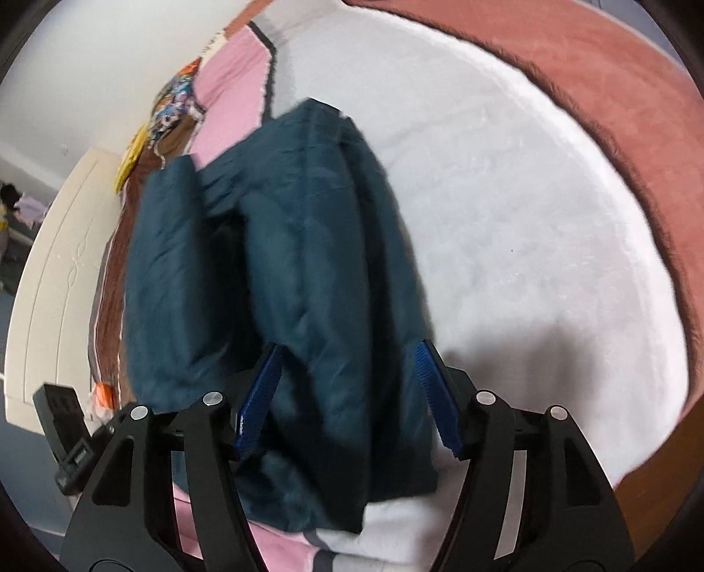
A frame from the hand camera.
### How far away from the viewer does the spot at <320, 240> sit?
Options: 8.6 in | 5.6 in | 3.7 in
5.6 in

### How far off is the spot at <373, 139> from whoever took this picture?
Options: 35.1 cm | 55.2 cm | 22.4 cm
22.4 cm

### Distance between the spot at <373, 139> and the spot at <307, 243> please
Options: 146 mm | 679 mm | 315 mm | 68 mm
146 mm

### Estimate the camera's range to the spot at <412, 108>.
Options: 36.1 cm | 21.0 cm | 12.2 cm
21.0 cm

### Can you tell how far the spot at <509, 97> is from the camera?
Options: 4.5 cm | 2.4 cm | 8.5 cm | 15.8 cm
15.8 cm

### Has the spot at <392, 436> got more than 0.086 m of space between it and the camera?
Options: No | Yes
Yes

